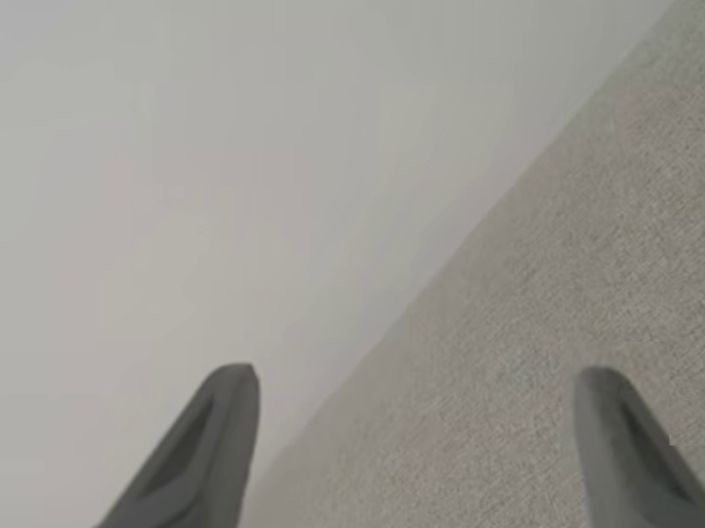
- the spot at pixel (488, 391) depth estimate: 12.0 inches.
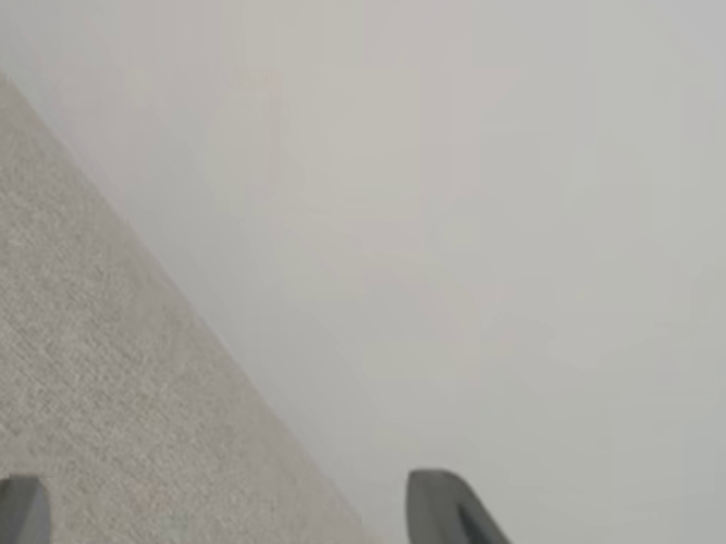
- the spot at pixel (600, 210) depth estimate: 22.7 inches.
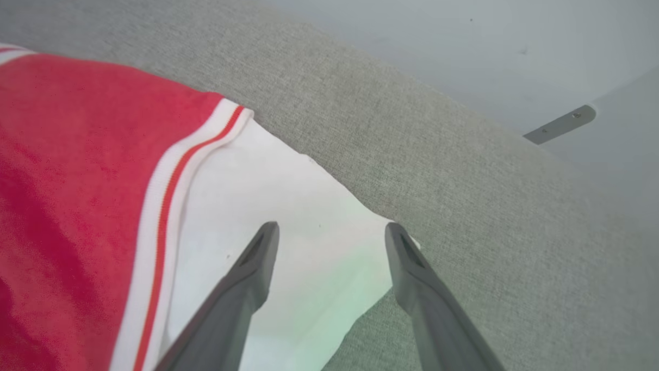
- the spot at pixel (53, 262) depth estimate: 5.1 inches.
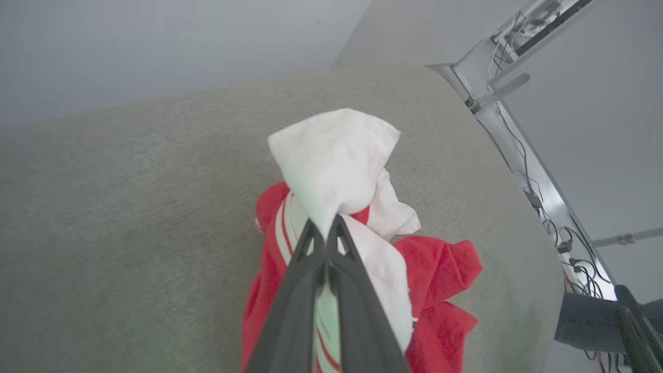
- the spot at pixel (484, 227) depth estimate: 14.3 inches.
